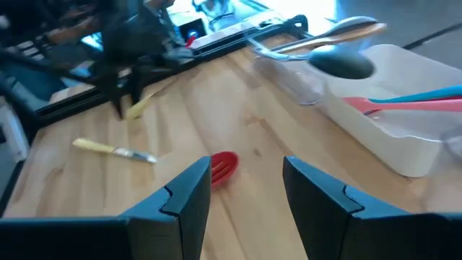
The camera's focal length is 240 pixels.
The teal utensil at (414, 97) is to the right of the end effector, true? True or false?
true
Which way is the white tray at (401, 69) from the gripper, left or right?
right
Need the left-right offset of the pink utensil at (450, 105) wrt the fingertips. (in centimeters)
right 25.9 cm
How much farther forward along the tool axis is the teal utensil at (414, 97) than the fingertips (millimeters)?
222 mm
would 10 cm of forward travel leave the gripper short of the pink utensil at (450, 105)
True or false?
true
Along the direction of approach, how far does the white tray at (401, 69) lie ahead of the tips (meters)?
0.296 m
